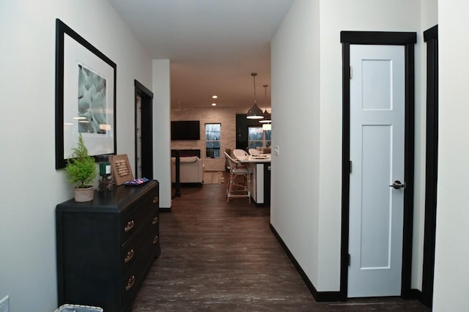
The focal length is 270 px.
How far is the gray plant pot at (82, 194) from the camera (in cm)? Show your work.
Opposite edges: (74, 194), (94, 194)
Real size: about 13.6 cm
Size in pixels = 94 - 74 = 20 px
Depth = focal length * real size / size in pixels = 270 * 13.6 / 20 = 183.6 cm
